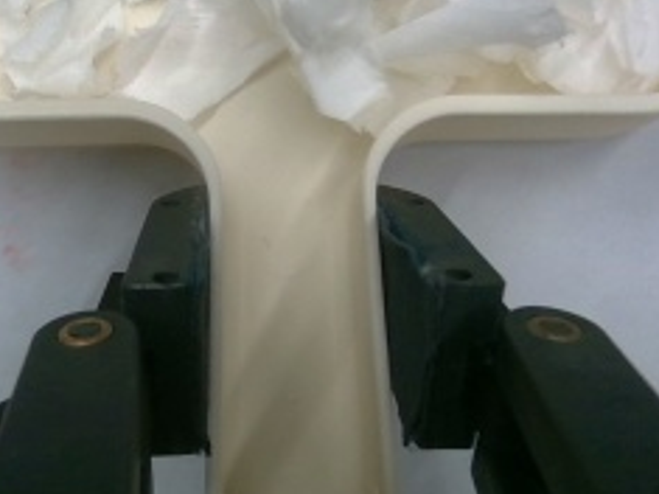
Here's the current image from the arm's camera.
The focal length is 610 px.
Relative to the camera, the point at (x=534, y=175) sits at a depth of 12.3cm.
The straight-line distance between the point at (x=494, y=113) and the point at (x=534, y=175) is 3.3cm.
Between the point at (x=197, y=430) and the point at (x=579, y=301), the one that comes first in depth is the point at (x=197, y=430).
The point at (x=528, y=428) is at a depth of 6.4cm.
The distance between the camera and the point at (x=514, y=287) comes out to 12.0cm.
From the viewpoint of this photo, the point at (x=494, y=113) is 9.4cm away.
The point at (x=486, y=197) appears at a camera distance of 12.2cm.
